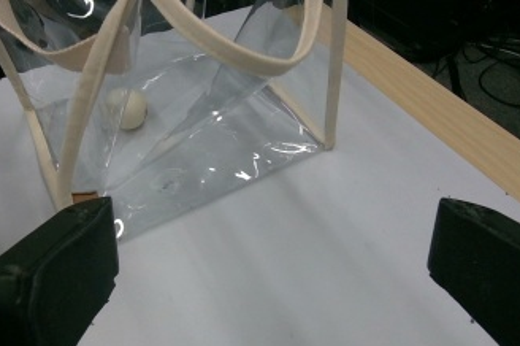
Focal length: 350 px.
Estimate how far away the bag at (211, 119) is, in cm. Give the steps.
Actual size ≈ 31.3 cm
Edges: (27, 119), (335, 119)
Size in pixels = 335 − 27 = 308 px
Depth = focal length × actual size ÷ size in pixels = 350 × 31.3 ÷ 308 = 35.6 cm
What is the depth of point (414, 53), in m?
1.432
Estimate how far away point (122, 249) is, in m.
0.276
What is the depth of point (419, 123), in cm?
35.4
